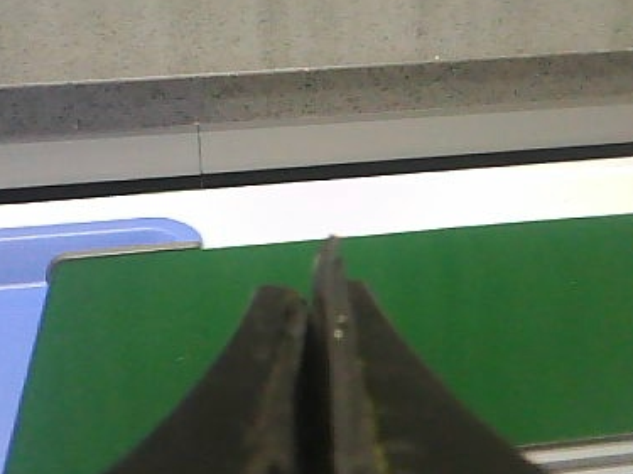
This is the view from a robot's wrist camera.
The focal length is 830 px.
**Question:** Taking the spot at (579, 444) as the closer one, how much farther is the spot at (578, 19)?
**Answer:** 0.308 m

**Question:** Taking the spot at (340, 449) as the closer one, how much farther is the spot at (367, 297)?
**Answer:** 0.027 m

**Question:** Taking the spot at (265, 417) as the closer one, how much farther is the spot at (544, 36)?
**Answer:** 0.537 m

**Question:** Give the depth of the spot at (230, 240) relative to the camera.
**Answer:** 0.570 m

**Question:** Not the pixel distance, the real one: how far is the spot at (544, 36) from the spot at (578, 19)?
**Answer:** 0.050 m

